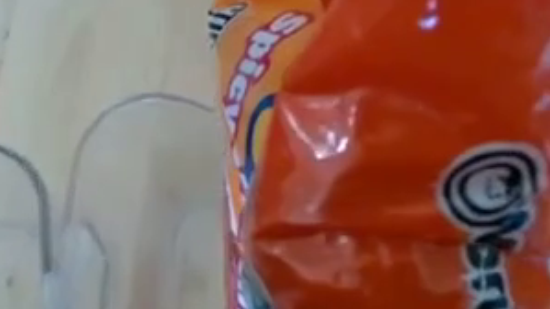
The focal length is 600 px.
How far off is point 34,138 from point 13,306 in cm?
9.0

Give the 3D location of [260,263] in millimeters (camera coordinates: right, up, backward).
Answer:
(-2, -12, -64)

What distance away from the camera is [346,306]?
5.9 centimetres

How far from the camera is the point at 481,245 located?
61 mm

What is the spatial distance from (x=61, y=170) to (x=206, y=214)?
0.082 meters

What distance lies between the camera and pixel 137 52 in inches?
13.49

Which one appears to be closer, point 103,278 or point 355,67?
point 355,67

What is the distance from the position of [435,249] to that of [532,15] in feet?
0.083

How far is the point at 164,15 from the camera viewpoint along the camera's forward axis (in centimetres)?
35.0

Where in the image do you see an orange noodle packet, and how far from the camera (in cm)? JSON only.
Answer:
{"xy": [411, 240], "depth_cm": 6.1}

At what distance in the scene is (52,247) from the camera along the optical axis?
0.305m

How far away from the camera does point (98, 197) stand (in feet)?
1.031

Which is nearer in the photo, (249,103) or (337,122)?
(337,122)

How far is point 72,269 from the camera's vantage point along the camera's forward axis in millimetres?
301

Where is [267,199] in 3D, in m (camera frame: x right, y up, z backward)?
(-0.001, -0.005, -0.065)

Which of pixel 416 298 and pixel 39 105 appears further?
pixel 39 105

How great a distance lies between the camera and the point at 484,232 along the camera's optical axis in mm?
61
